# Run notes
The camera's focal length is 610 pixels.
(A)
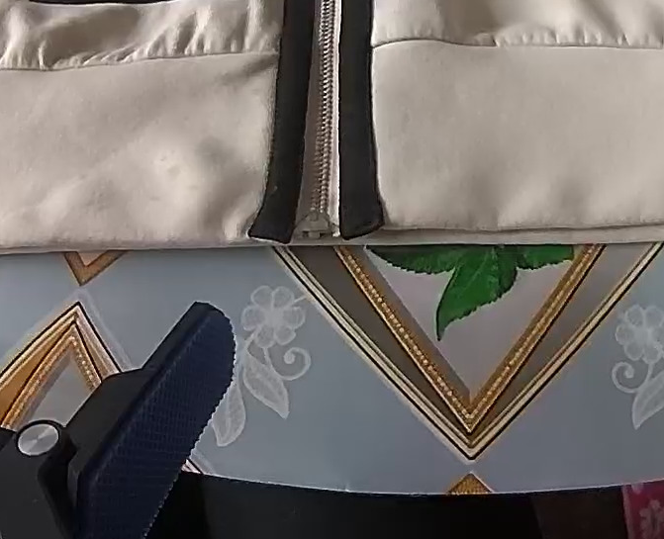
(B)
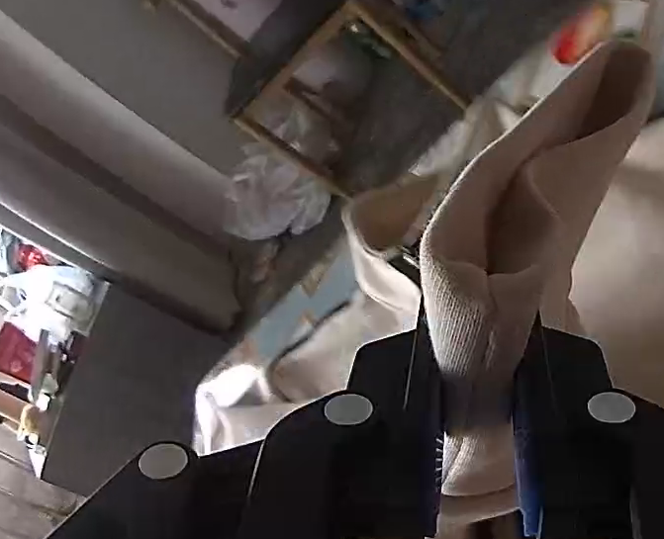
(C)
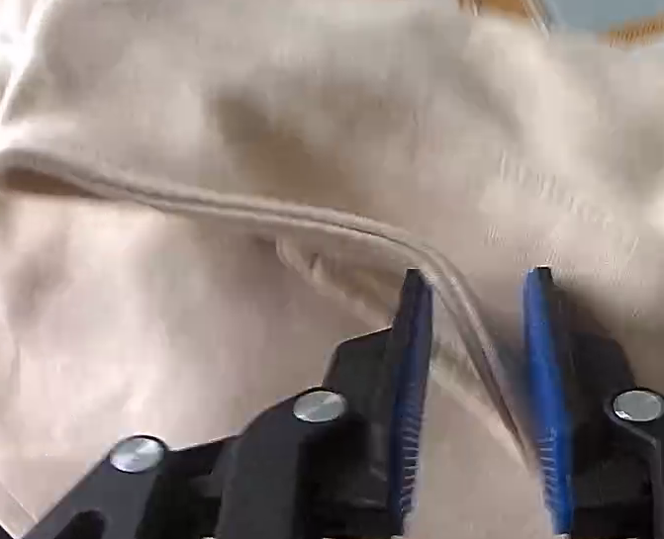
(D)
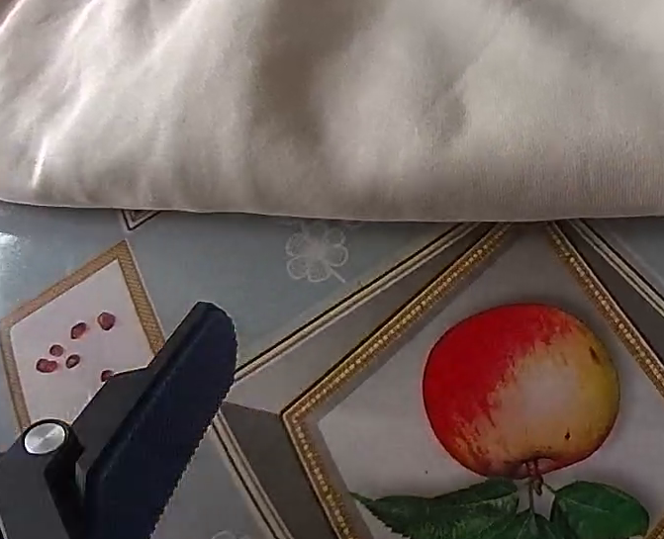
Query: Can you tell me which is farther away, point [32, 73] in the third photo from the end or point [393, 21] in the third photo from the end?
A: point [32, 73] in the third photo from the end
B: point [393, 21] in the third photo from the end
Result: A
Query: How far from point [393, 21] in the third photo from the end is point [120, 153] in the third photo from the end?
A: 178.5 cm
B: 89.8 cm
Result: B
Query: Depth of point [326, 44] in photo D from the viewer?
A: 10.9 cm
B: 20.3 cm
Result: B
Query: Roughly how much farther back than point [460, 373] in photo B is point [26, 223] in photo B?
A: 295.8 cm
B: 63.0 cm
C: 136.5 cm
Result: C
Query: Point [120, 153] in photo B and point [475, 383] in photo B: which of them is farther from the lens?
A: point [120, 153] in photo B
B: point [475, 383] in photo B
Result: A
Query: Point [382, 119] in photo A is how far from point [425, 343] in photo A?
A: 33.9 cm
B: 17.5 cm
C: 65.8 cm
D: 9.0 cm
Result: D
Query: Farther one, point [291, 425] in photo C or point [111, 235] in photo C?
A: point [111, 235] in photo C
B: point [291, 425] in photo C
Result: A
